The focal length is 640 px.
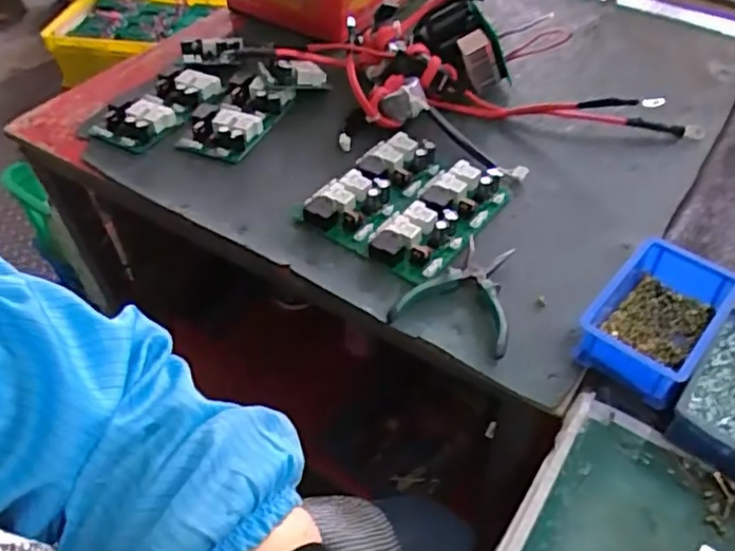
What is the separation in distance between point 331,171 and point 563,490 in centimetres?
44.8

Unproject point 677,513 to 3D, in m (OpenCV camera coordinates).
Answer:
(0.244, 0.188, 0.491)

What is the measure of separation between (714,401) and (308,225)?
437mm

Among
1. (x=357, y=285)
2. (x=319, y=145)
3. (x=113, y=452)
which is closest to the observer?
(x=113, y=452)

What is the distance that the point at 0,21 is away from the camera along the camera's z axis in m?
2.376

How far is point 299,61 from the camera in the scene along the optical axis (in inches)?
35.56

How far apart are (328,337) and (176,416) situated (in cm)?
95.8

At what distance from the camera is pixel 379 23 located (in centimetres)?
93.6

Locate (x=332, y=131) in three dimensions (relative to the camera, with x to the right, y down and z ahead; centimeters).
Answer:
(-4.6, -18.8, 84.0)

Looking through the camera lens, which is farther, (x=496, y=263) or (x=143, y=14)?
(x=143, y=14)

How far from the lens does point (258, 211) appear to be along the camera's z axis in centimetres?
73.2

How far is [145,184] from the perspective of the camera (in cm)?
75.2

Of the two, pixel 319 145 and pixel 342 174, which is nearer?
pixel 342 174

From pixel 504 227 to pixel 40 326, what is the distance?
55.1 cm

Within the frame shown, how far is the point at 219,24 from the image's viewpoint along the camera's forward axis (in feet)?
3.465

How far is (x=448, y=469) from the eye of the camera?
3.267 feet

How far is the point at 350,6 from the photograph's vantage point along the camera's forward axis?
3.201 ft

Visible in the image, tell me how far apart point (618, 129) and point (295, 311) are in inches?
27.15

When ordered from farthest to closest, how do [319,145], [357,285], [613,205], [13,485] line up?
[319,145] → [613,205] → [357,285] → [13,485]

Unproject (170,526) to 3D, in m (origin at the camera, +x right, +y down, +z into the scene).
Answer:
(-0.075, 0.095, 0.248)

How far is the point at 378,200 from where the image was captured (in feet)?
2.380

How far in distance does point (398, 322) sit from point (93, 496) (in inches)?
15.05
